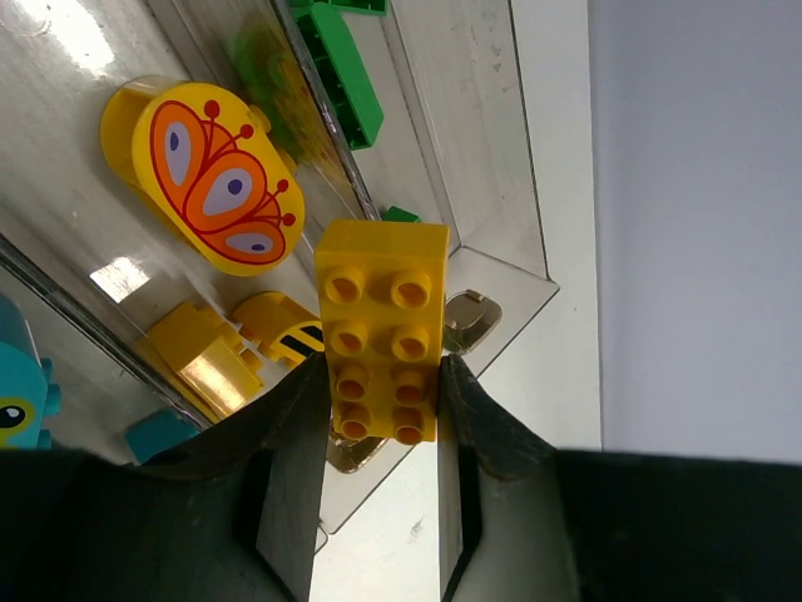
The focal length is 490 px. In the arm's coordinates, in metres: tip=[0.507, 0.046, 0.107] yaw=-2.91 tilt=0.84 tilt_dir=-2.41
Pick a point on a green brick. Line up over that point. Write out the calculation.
Green brick: at (340, 77)
Where the gripper would land: (377, 364)
Error right in the picture ≈ 0.024 m, after correcting for the viewing angle (in raw pixels, the point is left of the landing spot)
Error up in the picture ≈ 0.076 m
Picture right, in the arm's axes = (cos(yaw), sin(yaw)) = (cos(-2.91), sin(-2.91)) = (-0.973, -0.230)
Picture up, in the arm's axes = (-sin(yaw), cos(yaw)) = (0.230, -0.973)
Move = error right × picture right + error up × picture up = 0.024 × (-0.973, -0.230) + 0.076 × (0.230, -0.973) = (-0.006, -0.079) m
Goal = tip + move = (0.507, 0.046) + (-0.006, -0.079) = (0.501, -0.033) m
Length of the move = √((-0.006)² + (-0.079)²) = 0.079 m
Lined up before moving (within 0.02 m)? 0.079 ≥ 0.02, so no
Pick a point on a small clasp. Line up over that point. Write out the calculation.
Small clasp: at (470, 316)
Where the gripper would land: (377, 364)
Error right in the picture ≈ 0.099 m
Error up in the picture ≈ -0.040 m, after correcting for the viewing angle (in raw pixels, the point is above the landing spot)
Picture right, in the arm's axes = (cos(yaw), sin(yaw)) = (cos(-2.91), sin(-2.91)) = (-0.973, -0.230)
Picture up, in the arm's axes = (-sin(yaw), cos(yaw)) = (0.230, -0.973)
Move = error right × picture right + error up × picture up = 0.099 × (-0.973, -0.230) + (-0.040) × (0.230, -0.973) = (-0.106, 0.016) m
Goal = tip + move = (0.507, 0.046) + (-0.106, 0.016) = (0.401, 0.062) m
Length of the move = √((-0.106)² + 0.016²) = 0.107 m
Lined up before moving (within 0.02 m)? 0.107 ≥ 0.02, so no
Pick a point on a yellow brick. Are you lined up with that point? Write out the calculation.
Yellow brick: at (382, 327)
Where the gripper would land: (377, 364)
Error right in the picture ≈ -0.009 m
Error up in the picture ≈ 0.023 m
Picture right, in the arm's axes = (cos(yaw), sin(yaw)) = (cos(-2.91), sin(-2.91)) = (-0.973, -0.230)
Picture up, in the arm's axes = (-sin(yaw), cos(yaw)) = (0.230, -0.973)
Move = error right × picture right + error up × picture up = -0.009 × (-0.973, -0.230) + 0.023 × (0.230, -0.973) = (0.014, -0.020) m
Goal = tip + move = (0.507, 0.046) + (0.014, -0.020) = (0.521, 0.026) m
Length of the move = √(0.014² + (-0.020)²) = 0.024 m
Lined up (within 0.02 m)? 0.024 ≥ 0.02, so no
